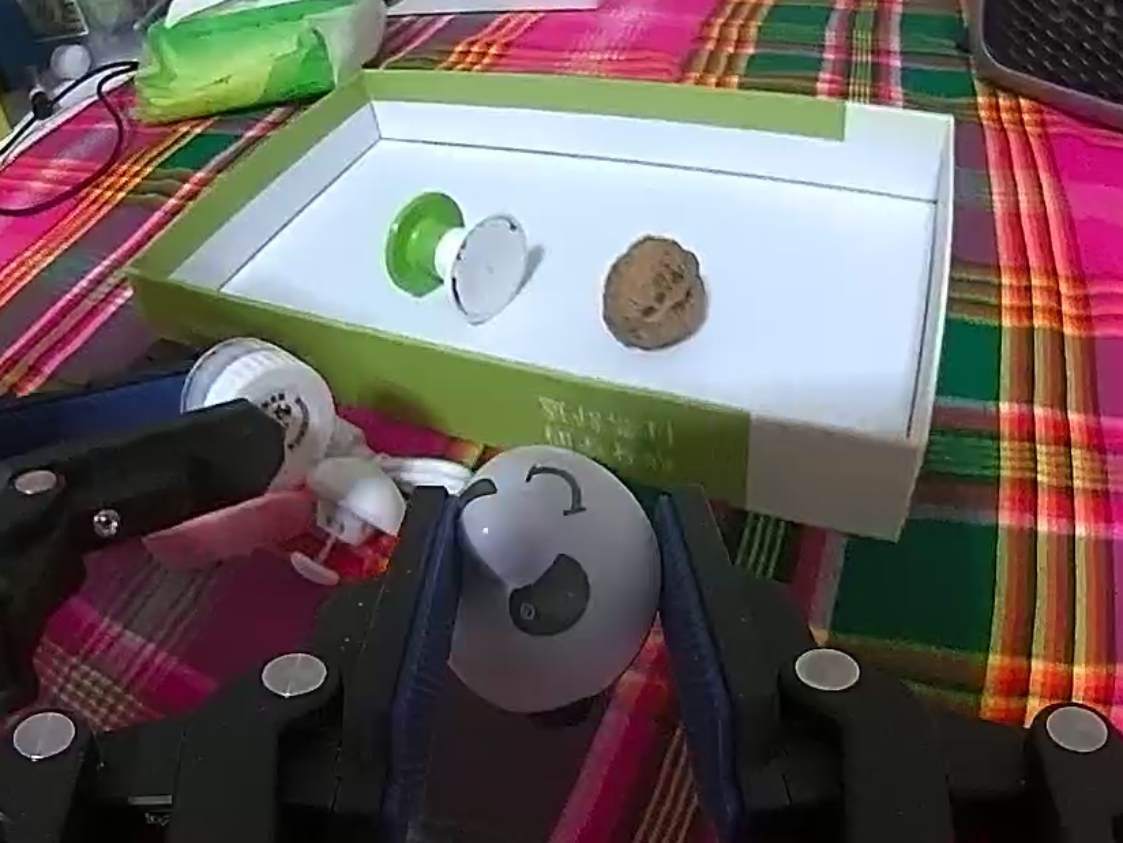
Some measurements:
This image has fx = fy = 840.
### Reading the picture as a north-up map, is the brown ball @ column 656, row 288 further north than the panda ball @ column 556, row 609?
Yes.

### If you moved straight from the lens to each object at the same pace, which trip, to the panda ball @ column 556, row 609 or the brown ball @ column 656, row 288, would be slower?
The brown ball.

